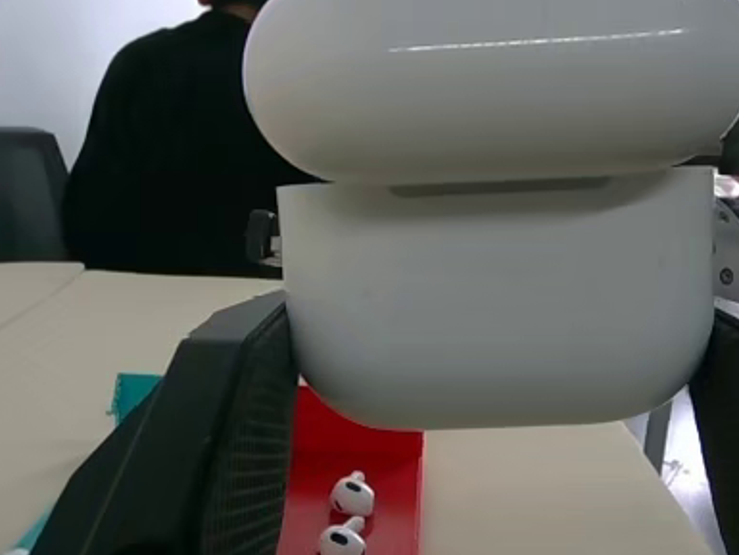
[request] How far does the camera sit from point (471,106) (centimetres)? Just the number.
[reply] 7.2
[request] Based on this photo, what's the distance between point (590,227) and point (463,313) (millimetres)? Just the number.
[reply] 17
